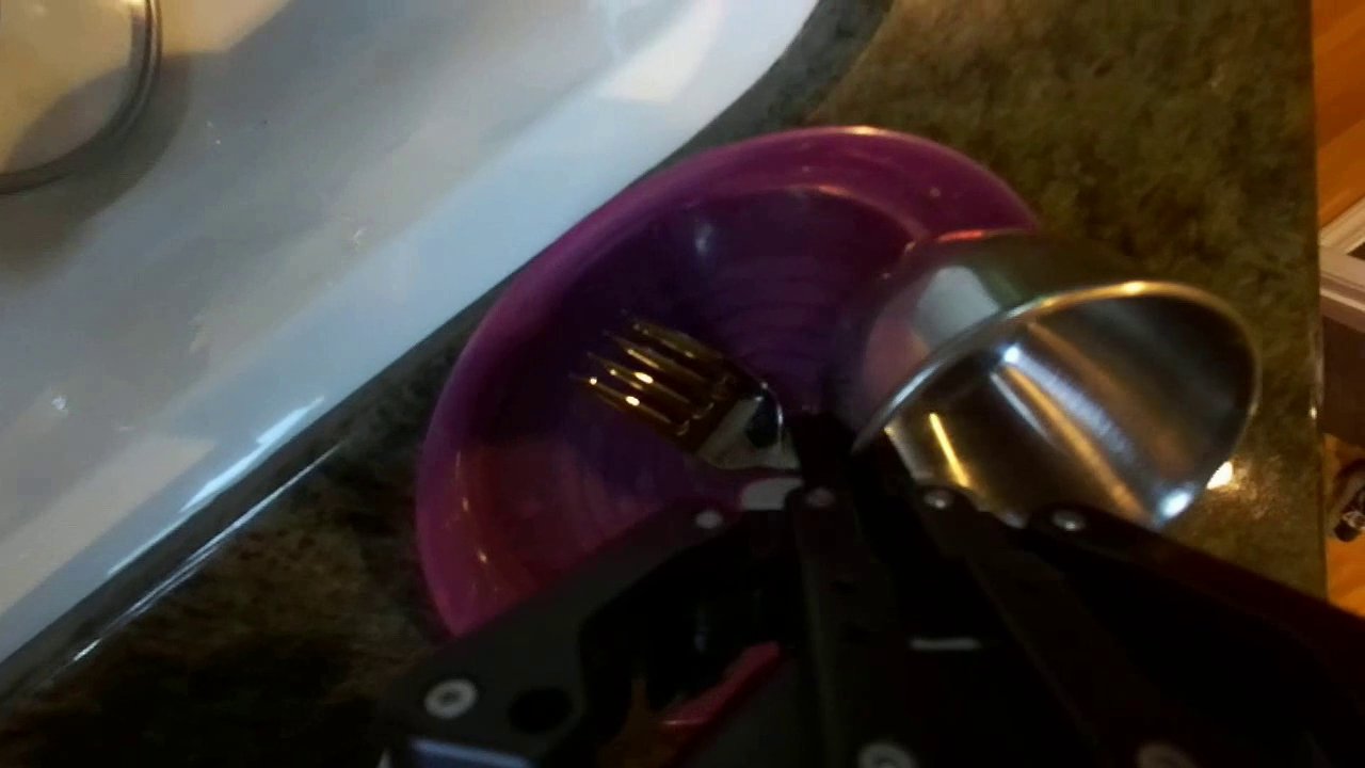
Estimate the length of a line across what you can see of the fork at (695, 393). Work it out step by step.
True size ≈ 2.5 cm
Edges: (668, 439), (720, 353)
Size in the image = √((720 − 668)² + (439 − 353)²) = 100 px
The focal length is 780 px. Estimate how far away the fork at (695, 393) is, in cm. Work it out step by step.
Distance = focal length × true size ÷ size in the image = 780 × 2.5 ÷ 100 = 19.5 cm
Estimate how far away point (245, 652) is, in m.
0.207
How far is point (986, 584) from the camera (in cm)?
9.8
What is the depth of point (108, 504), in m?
0.209
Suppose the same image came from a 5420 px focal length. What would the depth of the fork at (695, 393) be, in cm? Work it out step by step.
Distance = focal length × true size ÷ size in the image = 5420 × 2.5 ÷ 100 = 135.5 cm
